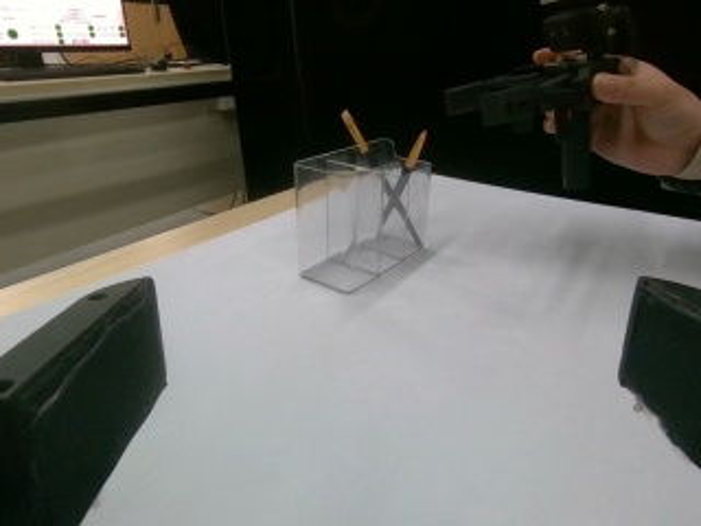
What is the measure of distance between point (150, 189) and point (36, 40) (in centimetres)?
54.6

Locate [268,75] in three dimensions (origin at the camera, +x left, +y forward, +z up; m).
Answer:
(0.249, 1.429, 0.569)

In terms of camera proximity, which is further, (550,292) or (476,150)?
(476,150)

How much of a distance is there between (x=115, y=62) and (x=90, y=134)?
1.650 feet

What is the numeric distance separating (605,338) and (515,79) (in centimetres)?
21.1

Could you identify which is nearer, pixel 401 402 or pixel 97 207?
pixel 401 402

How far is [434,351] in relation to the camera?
1.027ft

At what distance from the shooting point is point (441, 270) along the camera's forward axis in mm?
421

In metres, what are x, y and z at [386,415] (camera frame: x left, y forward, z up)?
(-0.020, 0.259, -0.083)

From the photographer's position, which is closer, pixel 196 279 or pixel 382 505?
pixel 382 505

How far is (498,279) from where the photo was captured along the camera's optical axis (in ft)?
1.336

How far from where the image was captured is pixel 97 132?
1444mm

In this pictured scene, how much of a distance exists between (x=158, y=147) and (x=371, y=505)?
65.43 inches

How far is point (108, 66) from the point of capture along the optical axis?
1585 millimetres

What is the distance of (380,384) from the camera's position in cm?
28.2

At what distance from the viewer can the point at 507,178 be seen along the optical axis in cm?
116.9

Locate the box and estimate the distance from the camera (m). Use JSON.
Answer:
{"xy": [360, 220], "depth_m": 0.359}

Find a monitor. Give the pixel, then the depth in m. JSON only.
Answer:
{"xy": [20, 23], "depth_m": 1.376}

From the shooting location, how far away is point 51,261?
143.0 cm
